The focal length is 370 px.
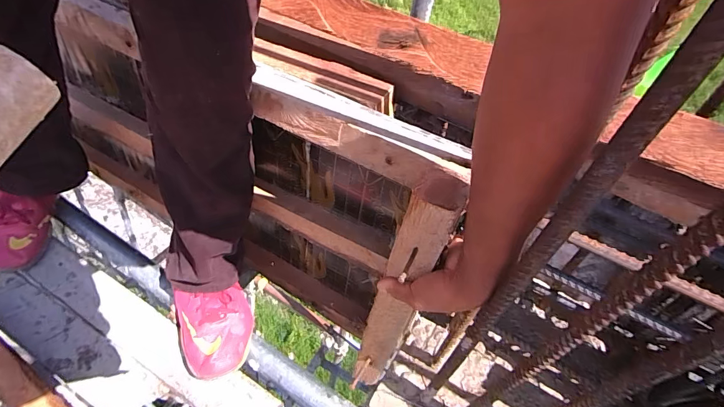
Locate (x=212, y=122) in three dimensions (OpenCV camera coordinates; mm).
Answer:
(-164, -89, 409)

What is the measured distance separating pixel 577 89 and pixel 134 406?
0.71m

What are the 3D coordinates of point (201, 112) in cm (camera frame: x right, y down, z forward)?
(-17.1, -9.7, 39.9)

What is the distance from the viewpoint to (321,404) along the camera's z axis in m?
0.60

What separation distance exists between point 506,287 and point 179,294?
1.768 feet

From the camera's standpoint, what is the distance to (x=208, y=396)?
0.60 metres

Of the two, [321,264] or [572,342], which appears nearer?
[572,342]

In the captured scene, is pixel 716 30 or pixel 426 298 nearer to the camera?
pixel 716 30

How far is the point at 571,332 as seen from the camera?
31.0cm

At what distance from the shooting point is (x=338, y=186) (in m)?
0.57

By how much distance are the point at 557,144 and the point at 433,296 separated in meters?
0.21

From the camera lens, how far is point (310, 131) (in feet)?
1.54

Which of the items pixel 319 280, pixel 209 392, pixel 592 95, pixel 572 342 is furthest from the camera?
pixel 319 280

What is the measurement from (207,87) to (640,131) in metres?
0.36

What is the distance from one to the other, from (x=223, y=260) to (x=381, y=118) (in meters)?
0.36

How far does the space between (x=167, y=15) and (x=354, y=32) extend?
9.42 inches

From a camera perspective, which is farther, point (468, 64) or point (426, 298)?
point (468, 64)

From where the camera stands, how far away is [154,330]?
0.67 meters

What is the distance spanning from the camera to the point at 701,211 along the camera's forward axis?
391 millimetres

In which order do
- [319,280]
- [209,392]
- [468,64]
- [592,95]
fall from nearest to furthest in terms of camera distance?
[592,95]
[468,64]
[209,392]
[319,280]

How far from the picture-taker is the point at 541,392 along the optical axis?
2.138 ft

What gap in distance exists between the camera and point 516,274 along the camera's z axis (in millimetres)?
302

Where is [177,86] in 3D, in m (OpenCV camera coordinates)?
(-0.187, -0.119, 0.379)
